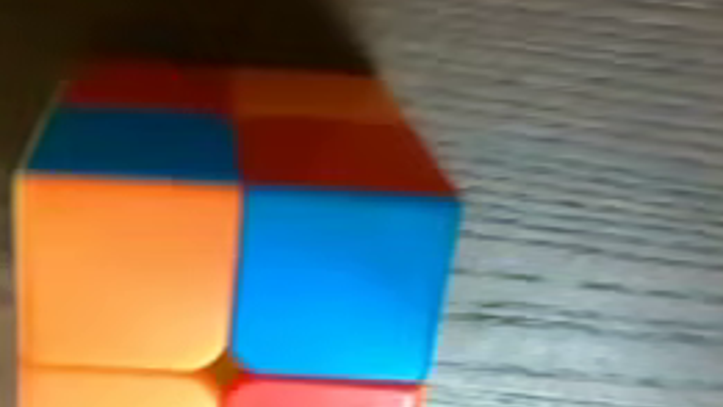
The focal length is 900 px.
[request] Check which of the point at (668, 184) and the point at (236, 48) is farther from the camera.
[reply] The point at (668, 184)
[request] What's nearer the camera in this picture, the point at (117, 159) or the point at (707, 405)?
[reply] The point at (117, 159)
[request] Estimate depth: the point at (483, 220).
[reply] Roughly 16.2 cm
[request] Can you measure the point at (236, 48) to the point at (707, 405)?
[reply] Roughly 11.3 cm
[request] Q: distance between the point at (117, 159) and the point at (704, 34)?
[reply] Roughly 9.9 cm
[request] What distance is the point at (530, 73) from the camera at?
[reply] Roughly 15.3 cm
[request] distance from camera to the point at (704, 34)?
[reply] Roughly 15.6 cm
